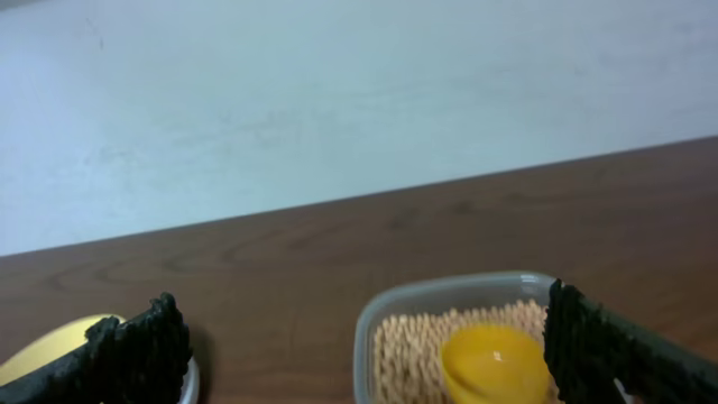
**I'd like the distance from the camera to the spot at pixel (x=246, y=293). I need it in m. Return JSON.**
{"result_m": 0.439}

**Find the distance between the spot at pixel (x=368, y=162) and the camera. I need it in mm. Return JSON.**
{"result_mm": 546}

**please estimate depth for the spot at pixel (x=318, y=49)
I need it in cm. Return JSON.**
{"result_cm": 47.2}

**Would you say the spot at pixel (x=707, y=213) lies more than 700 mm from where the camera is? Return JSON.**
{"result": false}

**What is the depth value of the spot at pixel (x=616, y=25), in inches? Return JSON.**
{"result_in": 17.6}

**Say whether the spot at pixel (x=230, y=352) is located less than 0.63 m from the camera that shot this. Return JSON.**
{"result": true}

